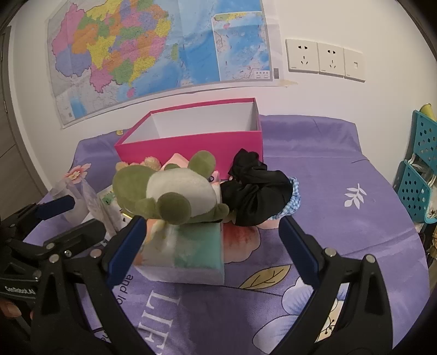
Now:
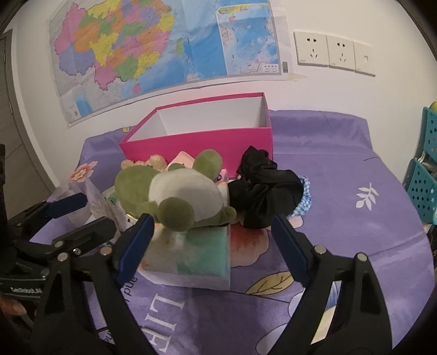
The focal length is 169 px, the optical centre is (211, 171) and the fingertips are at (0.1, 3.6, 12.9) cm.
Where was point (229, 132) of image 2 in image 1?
[222, 135]
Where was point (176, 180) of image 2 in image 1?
[173, 177]
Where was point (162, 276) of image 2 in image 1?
[158, 272]
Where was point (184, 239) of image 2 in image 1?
[180, 234]
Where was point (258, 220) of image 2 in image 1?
[249, 218]
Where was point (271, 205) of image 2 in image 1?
[262, 204]
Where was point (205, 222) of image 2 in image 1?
[200, 218]
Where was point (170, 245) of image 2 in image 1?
[166, 241]
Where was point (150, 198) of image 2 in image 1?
[148, 195]
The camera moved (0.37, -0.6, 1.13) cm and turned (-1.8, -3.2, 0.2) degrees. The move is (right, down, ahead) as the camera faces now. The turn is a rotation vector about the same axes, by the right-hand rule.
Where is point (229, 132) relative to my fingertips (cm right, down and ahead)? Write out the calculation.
Same point in image 1: (222, 135)
Lens distortion: small
With the camera's turn undone = (222, 135) rotated by (1.8, 3.2, -0.2) degrees = (232, 129)
Shift in x = 232 - 229 = 3 px, too small to triangulate
Estimated depth: about 23.4 cm
Right of the camera = (x - centre x) * depth / focal length = (229 - 211) * 23.4 / 169 = 2.5 cm
Down from the camera = (y - centre y) * depth / focal length = (132 - 171) * 23.4 / 169 = -5.4 cm
Offset = (right, down, depth) - fingertips = (2.5, -5.4, 23.4) - (0.1, 3.6, 12.9) = (2.4, -9.0, 10.5) cm
Between the fingers? no
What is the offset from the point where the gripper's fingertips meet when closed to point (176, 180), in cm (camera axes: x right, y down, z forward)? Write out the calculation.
Same point in image 1: (173, 177)
Lens distortion: small
With the camera's turn undone = (173, 177) rotated by (1.8, 3.2, -0.2) degrees = (183, 172)
Shift in y = 172 - 180 = -8 px, too small to triangulate
Estimated depth: about 14.1 cm
Right of the camera = (x - centre x) * depth / focal length = (176 - 211) * 14.1 / 169 = -2.9 cm
Down from the camera = (y - centre y) * depth / focal length = (180 - 171) * 14.1 / 169 = 0.8 cm
Offset = (right, down, depth) - fingertips = (-2.9, 0.8, 14.1) - (0.1, 3.6, 12.9) = (-3.0, -2.8, 1.2) cm
Between the fingers? no
